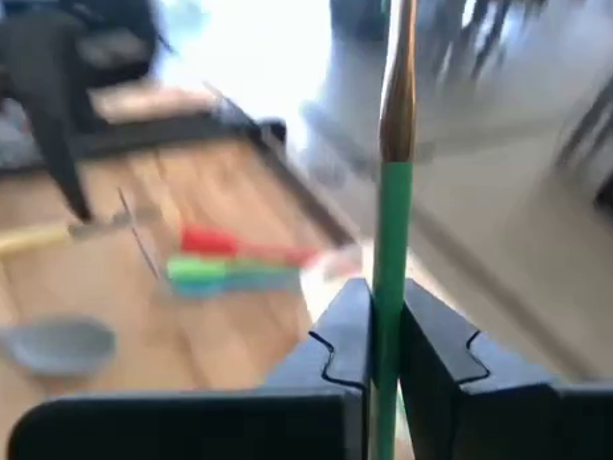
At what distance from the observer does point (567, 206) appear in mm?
2385

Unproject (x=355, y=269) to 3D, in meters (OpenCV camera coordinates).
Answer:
(0.056, 0.045, 0.485)

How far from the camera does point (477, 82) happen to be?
3.397 meters

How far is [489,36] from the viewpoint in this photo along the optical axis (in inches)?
133.49

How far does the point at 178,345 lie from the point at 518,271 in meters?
1.846

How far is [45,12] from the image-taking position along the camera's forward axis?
179mm

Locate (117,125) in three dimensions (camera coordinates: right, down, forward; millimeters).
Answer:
(-278, -155, 663)

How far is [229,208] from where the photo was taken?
23.72 inches

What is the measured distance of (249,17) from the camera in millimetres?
3177

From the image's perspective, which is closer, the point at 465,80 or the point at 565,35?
the point at 465,80

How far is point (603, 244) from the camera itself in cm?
218.4

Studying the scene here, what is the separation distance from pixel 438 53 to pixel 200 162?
323.1cm

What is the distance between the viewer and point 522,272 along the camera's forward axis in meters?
1.918

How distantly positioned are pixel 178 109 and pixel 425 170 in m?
1.867

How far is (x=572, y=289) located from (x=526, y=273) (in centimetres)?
22.9

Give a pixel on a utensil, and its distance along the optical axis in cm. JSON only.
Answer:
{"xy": [388, 219], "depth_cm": 8.3}

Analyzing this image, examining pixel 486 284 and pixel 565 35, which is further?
pixel 565 35

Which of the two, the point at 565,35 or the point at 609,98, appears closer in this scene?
the point at 609,98
